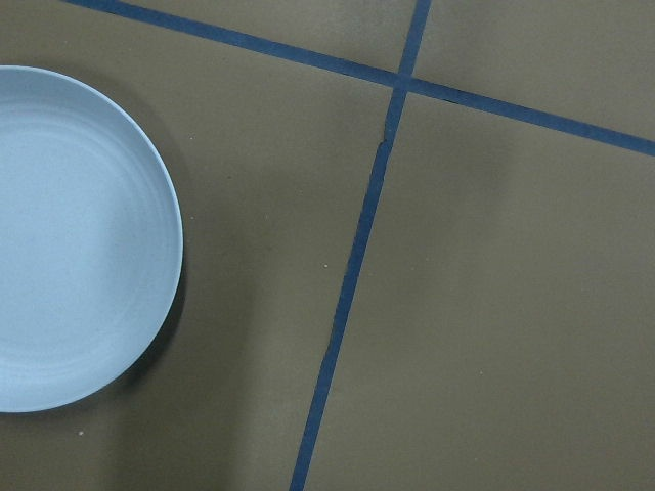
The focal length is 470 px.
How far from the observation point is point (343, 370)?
34.1cm

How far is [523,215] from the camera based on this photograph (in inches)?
13.35

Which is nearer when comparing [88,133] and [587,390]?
[88,133]

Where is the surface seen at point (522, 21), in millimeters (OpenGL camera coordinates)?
(137, 157, -335)

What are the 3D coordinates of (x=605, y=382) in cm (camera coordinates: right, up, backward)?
(20.2, -10.1, -34.5)

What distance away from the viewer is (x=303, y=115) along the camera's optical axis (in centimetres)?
33.4

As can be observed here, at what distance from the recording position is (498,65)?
335mm

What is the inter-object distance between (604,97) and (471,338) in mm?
197

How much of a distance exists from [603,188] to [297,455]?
293 millimetres

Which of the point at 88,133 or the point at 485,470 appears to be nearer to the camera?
the point at 88,133

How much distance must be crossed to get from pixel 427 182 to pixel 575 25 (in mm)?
154

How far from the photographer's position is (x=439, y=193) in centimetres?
33.8

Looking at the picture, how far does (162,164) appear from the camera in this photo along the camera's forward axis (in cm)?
30.7

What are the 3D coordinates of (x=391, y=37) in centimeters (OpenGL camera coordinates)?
(4.4, 14.6, -33.3)

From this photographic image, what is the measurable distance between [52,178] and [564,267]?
366mm

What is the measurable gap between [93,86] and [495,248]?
306mm

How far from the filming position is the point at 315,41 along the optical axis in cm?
33.2

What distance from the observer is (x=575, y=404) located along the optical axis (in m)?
0.34

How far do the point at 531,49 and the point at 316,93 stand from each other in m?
0.16

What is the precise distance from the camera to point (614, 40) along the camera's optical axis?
0.34 meters
